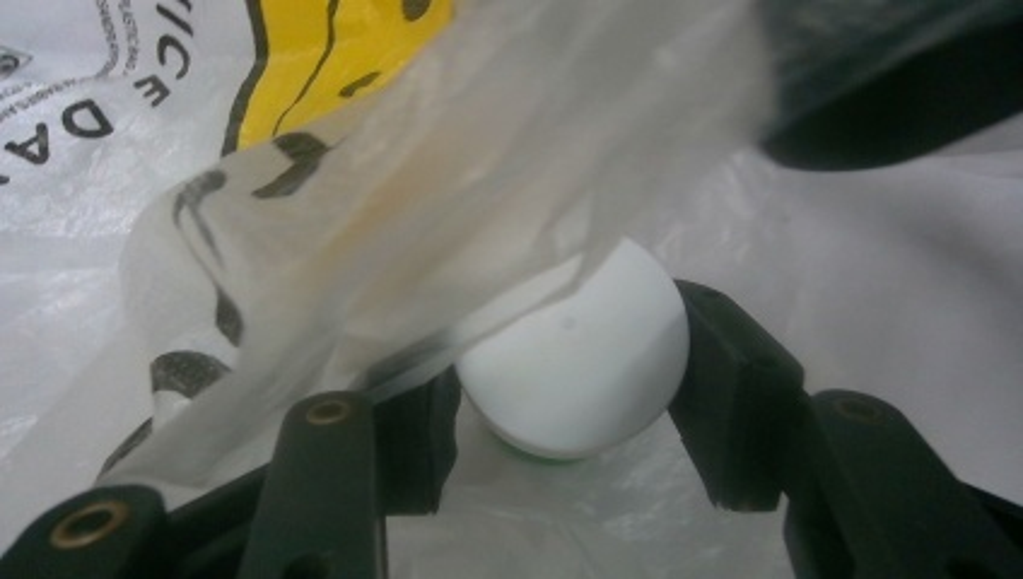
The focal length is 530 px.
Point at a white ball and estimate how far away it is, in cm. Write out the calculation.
Position in the image: (577, 367)
Edges: (496, 432), (681, 300)
Size in pixels = √((681 - 496)² + (432 - 300)²) = 227 px
Physical size ≈ 3.2 cm
Depth = focal length × physical size / size in pixels = 530 × 3.2 / 227 = 7.5 cm
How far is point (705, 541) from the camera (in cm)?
12.2
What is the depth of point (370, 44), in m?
0.17
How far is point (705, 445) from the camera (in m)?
0.08
